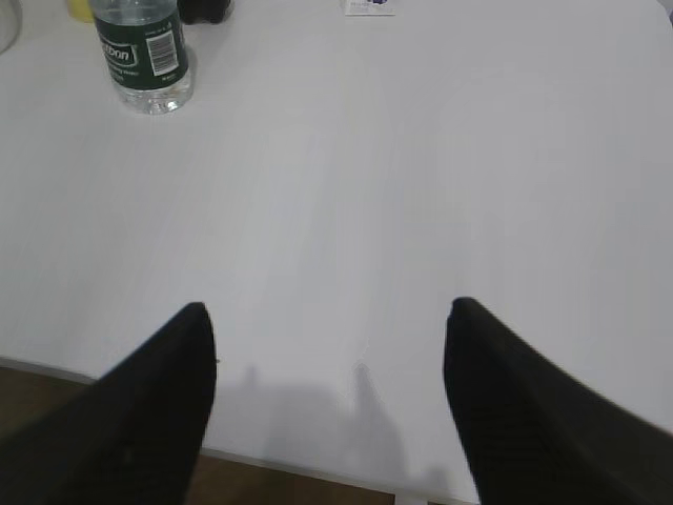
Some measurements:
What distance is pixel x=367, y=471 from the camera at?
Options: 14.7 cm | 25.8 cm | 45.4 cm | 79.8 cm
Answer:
25.8 cm
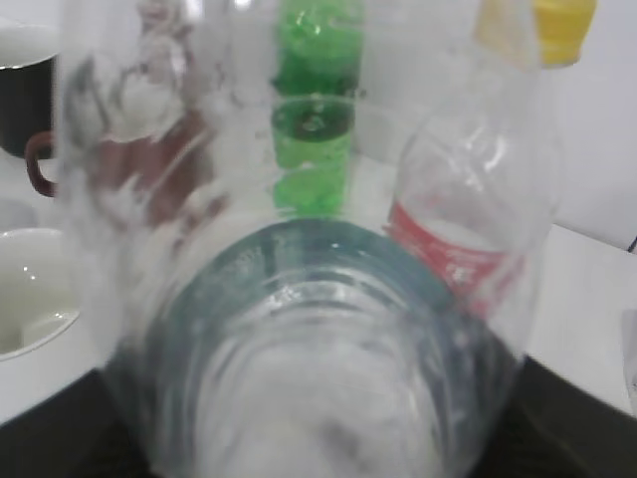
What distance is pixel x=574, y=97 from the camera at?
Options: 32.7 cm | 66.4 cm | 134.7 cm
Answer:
32.7 cm
